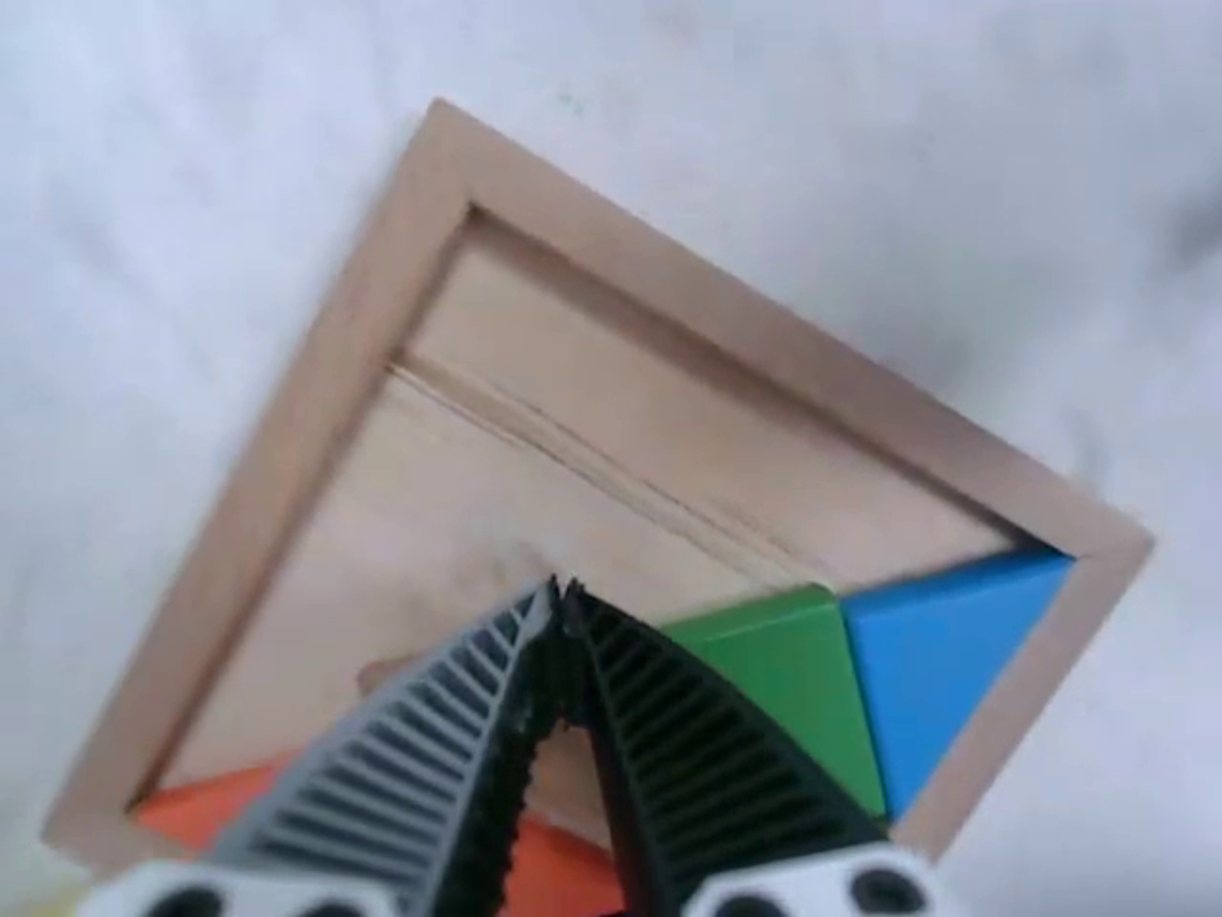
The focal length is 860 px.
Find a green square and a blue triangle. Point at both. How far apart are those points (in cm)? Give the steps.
Green square: at (778, 648), depth ~ 12.9 cm
Blue triangle: at (936, 639), depth ~ 13.0 cm
Offset in the image plane ~ 2.4 cm
Depth offset = 13.0 - 12.9 = 0.1 cm
Straight-line distance = sqrt(offset in the image plane**2 + depth offset**2) = sqrt(2.4**2 + 0.1**2) = 2.4 cm
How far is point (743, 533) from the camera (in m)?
0.132
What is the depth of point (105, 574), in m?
0.131
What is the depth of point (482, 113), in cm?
12.0
